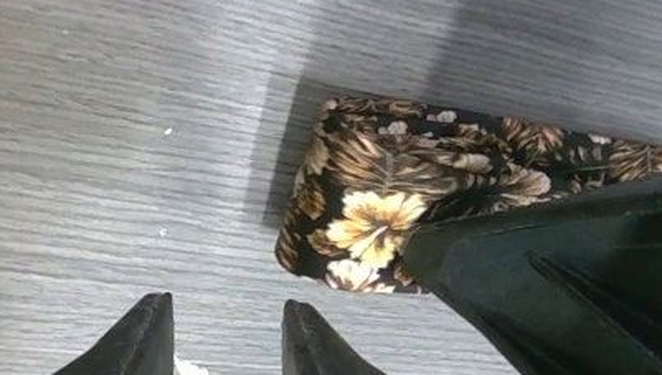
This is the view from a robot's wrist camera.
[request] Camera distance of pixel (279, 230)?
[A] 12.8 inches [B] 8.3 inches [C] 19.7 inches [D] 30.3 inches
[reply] B
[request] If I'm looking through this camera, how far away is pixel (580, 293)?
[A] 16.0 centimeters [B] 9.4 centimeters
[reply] A
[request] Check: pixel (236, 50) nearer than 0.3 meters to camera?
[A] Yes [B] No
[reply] A
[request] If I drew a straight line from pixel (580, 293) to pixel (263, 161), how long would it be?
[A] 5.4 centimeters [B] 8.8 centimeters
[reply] B
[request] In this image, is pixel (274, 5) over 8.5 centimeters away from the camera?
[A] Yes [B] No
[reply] A
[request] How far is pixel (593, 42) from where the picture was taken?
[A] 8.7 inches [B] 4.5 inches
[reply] A
